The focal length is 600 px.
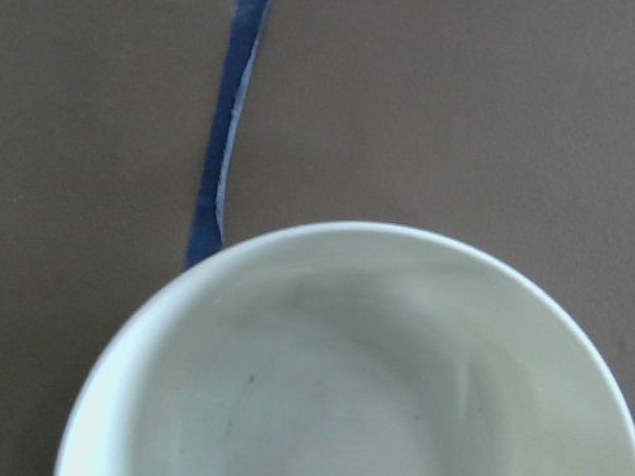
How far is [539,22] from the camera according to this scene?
177 millimetres

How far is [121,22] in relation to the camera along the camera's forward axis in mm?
172

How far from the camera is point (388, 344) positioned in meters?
0.167

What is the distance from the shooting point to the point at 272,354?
6.53 inches

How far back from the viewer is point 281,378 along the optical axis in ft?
0.547

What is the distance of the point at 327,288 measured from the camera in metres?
0.161

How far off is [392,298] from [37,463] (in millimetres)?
109

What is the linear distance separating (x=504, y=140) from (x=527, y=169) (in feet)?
0.035

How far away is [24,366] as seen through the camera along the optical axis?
16.7 centimetres

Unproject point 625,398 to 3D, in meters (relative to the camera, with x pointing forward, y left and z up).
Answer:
(0.175, -0.087, -0.046)

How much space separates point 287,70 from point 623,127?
9.9 centimetres

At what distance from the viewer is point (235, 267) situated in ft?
0.495

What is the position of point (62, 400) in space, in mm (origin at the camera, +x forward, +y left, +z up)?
(167, 71, -45)

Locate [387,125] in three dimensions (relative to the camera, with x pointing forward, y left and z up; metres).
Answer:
(0.174, -0.020, 0.032)

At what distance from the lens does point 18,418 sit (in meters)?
0.167

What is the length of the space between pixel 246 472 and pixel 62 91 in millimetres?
119

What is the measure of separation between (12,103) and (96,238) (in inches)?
1.82

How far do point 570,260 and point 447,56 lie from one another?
0.068m
